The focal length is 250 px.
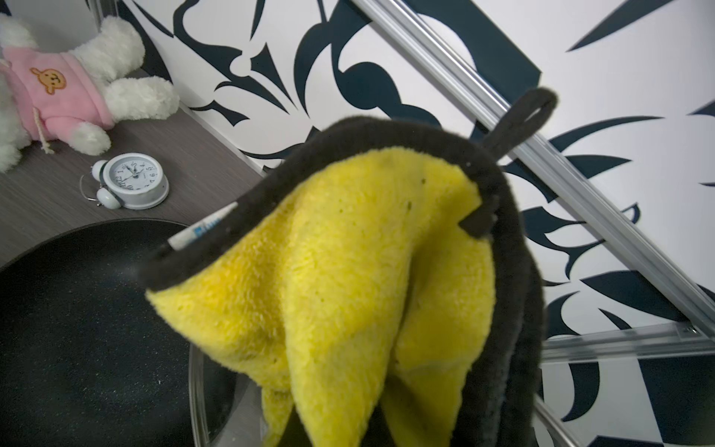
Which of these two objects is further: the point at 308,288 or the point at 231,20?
the point at 231,20

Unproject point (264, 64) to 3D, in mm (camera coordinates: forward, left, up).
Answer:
(460, 148, 276)

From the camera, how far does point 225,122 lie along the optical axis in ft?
1.92

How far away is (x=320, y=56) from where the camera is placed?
0.41 metres

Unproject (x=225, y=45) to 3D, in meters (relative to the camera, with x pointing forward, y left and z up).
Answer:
(0.467, 0.222, 0.313)

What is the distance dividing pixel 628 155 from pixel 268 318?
46.9 centimetres

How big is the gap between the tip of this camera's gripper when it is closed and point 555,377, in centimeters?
71.6

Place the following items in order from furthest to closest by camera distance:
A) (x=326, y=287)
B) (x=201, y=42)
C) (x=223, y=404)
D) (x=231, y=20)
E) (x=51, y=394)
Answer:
(x=201, y=42) > (x=231, y=20) > (x=51, y=394) > (x=223, y=404) > (x=326, y=287)

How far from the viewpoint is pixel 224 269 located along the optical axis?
0.06 m

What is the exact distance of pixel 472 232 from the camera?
0.218 ft

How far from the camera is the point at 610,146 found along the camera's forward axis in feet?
1.06

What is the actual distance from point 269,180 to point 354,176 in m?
0.02

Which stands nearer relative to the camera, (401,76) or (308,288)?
(308,288)

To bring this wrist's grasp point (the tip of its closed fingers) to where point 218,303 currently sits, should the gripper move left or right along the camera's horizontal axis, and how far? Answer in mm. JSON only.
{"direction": "left", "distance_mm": 37}

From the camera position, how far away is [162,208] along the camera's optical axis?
463 mm

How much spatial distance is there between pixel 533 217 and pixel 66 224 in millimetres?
760

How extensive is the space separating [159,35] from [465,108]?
1.999 feet

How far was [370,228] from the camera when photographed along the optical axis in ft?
0.22

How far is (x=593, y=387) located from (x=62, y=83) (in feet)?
3.55

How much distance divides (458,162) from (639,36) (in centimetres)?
38.1

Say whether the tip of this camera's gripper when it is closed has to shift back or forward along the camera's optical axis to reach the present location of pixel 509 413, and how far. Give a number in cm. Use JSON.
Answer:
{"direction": "back", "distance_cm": 2.9}

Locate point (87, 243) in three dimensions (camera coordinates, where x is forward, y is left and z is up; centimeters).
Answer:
(34.2, 35.2, -2.4)

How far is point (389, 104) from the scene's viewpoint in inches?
16.35

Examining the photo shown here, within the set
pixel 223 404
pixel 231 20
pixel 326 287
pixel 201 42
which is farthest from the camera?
pixel 201 42

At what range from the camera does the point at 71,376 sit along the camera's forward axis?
1.061 feet

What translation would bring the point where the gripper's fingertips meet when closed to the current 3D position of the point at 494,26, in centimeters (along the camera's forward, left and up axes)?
(21.0, -17.8, 27.7)

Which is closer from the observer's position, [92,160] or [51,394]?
[51,394]
